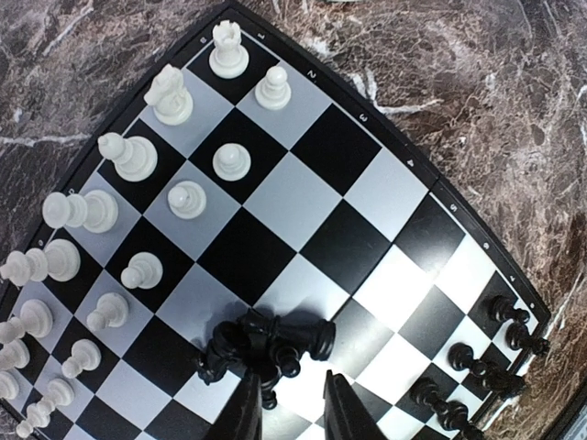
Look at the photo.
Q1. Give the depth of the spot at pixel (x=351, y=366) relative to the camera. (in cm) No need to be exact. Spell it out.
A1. fourteen centimetres

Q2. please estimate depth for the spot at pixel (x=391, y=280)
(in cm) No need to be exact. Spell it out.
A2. fourteen centimetres

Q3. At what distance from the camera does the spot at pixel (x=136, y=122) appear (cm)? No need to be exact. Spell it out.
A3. thirteen centimetres

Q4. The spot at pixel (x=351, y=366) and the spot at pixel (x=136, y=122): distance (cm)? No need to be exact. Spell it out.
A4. fifteen centimetres

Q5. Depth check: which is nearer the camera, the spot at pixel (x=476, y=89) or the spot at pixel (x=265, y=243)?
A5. the spot at pixel (x=265, y=243)

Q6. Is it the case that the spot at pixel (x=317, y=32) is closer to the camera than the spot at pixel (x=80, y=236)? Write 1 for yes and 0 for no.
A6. 0

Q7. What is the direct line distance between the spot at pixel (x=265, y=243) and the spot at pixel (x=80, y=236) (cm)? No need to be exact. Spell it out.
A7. nine centimetres

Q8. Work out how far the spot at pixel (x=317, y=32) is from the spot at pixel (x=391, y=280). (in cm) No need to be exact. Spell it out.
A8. fourteen centimetres

